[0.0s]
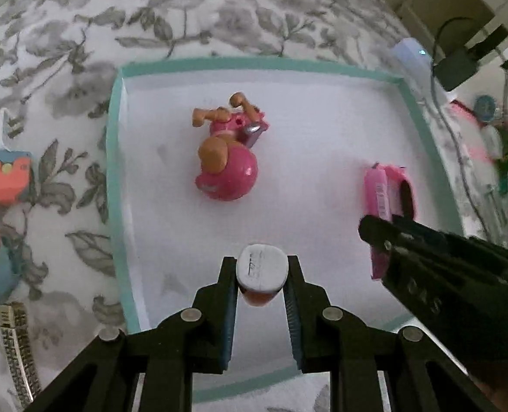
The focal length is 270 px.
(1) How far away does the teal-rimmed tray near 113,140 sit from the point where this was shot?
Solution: around 0.151 meters
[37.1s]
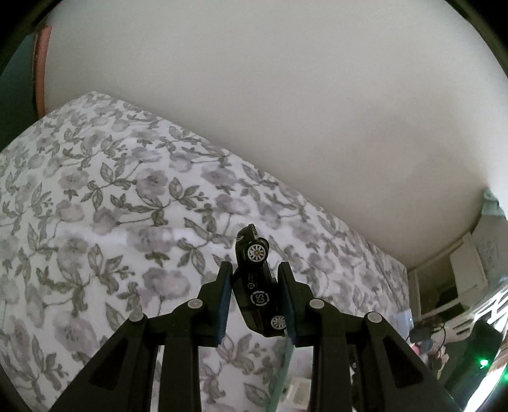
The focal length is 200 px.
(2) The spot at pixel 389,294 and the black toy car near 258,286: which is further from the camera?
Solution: the spot at pixel 389,294
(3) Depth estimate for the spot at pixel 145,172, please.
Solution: around 0.321 meters
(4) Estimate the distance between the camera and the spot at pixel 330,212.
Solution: around 0.479 meters
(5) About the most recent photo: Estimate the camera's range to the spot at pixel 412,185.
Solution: around 0.380 meters
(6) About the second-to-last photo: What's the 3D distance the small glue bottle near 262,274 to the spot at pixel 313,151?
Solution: around 0.143 meters
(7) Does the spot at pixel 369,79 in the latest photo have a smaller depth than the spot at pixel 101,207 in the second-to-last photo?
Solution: no
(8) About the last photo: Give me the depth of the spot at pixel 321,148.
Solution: around 0.411 meters
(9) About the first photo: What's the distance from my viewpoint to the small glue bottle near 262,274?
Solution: around 0.100 meters
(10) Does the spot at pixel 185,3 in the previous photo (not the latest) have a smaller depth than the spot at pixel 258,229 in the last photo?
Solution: yes
